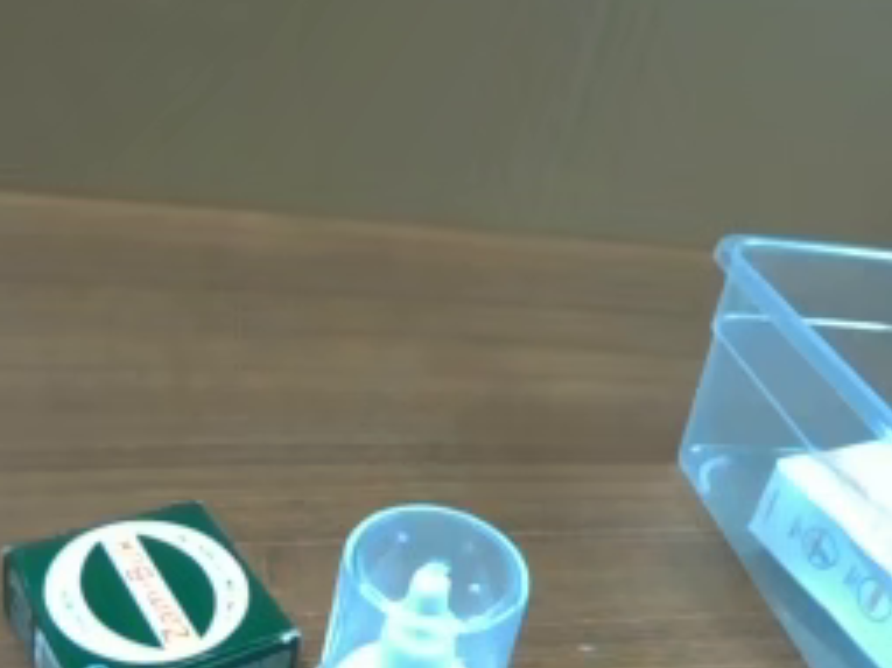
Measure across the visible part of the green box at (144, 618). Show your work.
Actual size ≈ 6.4 cm
Edge pixels: (34, 659), (254, 579)
Apparent size = √((254 - 34)² + (659 - 579)²) = 234 px
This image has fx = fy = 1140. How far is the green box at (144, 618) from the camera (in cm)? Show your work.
Distance = focal length × actual size / apparent size = 1140 × 6.4 / 234 = 31.2 cm
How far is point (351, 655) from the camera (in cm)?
17.9
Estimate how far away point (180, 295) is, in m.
0.525
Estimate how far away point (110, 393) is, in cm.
44.7
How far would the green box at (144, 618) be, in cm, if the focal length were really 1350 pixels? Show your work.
Distance = focal length × actual size / apparent size = 1350 × 6.4 / 234 = 36.9 cm
